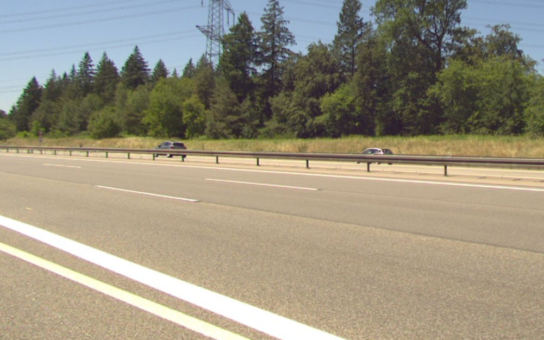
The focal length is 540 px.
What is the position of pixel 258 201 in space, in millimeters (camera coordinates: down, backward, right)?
(701, -12683, -268)

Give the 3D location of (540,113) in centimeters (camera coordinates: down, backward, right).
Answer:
(-559, -5289, 2797)

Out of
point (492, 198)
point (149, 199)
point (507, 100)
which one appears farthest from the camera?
point (507, 100)

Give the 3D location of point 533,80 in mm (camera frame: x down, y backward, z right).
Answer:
(-11281, -66408, 34270)

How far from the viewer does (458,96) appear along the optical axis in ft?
223

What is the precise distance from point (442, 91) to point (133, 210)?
2557 inches

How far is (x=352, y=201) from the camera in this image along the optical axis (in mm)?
12176

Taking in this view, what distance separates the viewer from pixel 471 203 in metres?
11.3

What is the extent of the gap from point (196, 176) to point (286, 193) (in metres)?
7.98

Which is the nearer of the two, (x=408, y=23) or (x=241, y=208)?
(x=241, y=208)

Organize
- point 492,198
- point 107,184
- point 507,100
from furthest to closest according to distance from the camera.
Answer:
point 507,100 → point 107,184 → point 492,198

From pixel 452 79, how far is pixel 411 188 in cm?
5682

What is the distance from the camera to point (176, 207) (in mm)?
11931

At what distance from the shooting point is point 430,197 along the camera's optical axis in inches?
505

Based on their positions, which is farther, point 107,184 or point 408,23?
point 408,23

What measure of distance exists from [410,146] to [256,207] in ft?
145

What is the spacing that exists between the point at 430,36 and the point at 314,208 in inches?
2784

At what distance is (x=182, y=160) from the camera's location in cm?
3570

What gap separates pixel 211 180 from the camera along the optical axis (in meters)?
19.7

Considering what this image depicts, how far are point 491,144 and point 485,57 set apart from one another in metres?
31.3

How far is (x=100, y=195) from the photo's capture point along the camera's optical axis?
600 inches

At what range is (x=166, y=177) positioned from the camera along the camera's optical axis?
71.6 ft

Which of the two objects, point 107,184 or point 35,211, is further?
point 107,184
